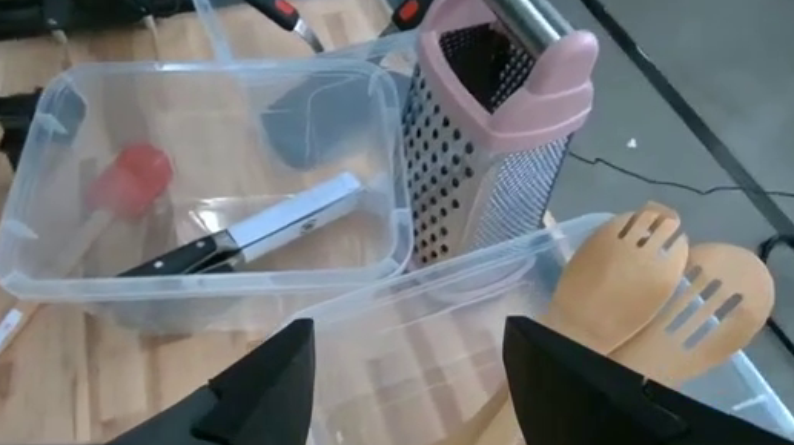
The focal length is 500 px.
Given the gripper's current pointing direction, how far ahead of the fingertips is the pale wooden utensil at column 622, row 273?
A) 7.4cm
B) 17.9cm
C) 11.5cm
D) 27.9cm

B)

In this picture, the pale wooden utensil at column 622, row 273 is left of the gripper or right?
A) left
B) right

B)

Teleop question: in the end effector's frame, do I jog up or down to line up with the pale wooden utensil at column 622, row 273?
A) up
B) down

B)

